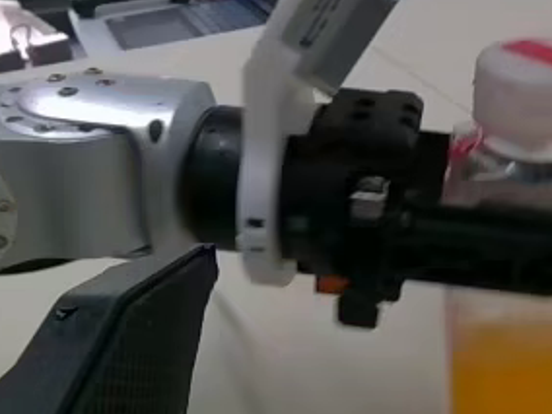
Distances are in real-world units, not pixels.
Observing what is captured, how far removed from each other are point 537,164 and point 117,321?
6.03 inches

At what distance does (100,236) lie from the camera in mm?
255

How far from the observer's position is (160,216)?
0.256 metres

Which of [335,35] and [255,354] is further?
[255,354]

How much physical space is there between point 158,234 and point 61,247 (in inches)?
1.18

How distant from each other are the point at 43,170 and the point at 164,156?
35 millimetres

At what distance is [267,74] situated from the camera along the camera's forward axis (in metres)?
0.223

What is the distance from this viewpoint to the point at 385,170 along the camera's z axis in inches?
8.76

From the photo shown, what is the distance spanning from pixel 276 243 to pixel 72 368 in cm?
16.7

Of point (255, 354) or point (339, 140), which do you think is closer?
point (339, 140)

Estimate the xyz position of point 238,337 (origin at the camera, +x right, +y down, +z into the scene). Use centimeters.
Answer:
(-1.7, 6.2, 37.1)

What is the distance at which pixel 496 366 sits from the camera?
0.792 ft

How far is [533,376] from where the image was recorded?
0.239 metres

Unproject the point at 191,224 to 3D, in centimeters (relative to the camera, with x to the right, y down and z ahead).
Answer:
(-2.6, 0.6, 25.5)

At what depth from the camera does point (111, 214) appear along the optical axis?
25.2 cm

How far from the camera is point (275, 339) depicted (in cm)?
36.9
